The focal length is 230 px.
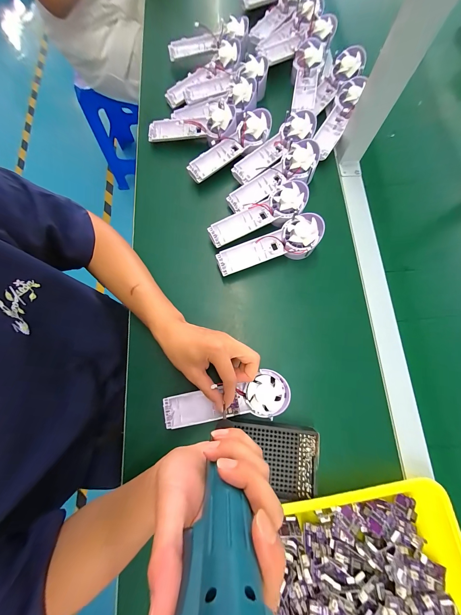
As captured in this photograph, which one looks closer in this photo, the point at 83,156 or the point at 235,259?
the point at 235,259

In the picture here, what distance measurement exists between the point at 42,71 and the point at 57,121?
1.125ft

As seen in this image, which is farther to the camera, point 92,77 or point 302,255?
point 92,77

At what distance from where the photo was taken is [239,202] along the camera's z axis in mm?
416

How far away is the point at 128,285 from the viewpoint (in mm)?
328

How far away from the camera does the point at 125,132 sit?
1.30 metres

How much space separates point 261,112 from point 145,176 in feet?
0.83

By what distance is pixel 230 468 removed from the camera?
6.36 inches

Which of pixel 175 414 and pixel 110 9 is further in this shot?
pixel 110 9

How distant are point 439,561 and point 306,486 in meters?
0.18

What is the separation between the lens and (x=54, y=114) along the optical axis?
1781mm

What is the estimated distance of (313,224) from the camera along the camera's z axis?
35.6cm

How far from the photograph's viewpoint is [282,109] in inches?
19.93

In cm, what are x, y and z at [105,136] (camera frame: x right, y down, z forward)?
(-59.1, -81.3, 106.8)

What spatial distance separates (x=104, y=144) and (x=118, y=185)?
0.659 ft

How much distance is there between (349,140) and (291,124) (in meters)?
0.12

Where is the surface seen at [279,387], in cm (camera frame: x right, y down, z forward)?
(6.9, 11.2, 31.6)

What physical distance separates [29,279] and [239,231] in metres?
0.29

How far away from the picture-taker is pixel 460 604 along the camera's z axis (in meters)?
0.27

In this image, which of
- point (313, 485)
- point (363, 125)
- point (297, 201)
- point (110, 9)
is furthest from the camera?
point (110, 9)

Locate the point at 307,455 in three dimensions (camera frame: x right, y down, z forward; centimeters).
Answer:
(10.7, 20.5, 31.3)

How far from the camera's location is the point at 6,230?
0.24 meters

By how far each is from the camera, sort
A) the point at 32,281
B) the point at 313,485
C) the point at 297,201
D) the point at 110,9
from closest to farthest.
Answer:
the point at 32,281, the point at 313,485, the point at 297,201, the point at 110,9
